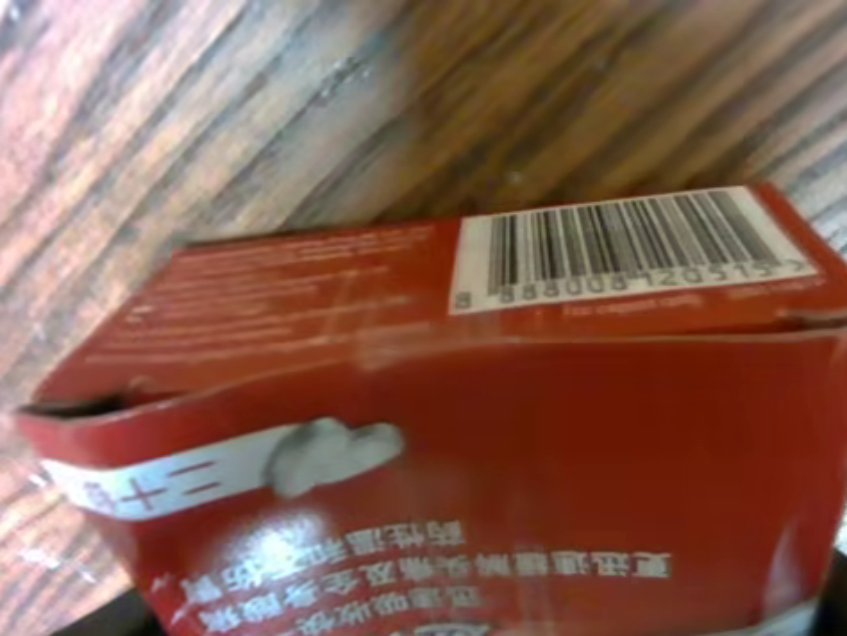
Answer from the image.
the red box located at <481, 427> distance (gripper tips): 54 millimetres
